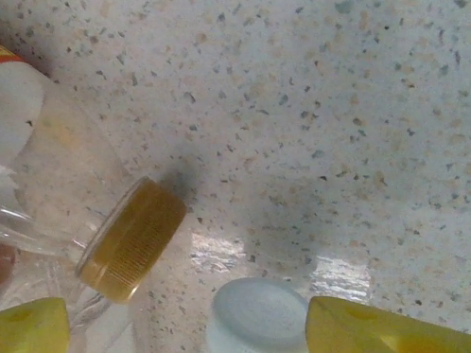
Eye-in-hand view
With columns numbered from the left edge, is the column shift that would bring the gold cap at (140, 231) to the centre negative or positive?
Positive

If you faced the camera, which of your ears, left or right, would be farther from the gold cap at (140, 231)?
Left

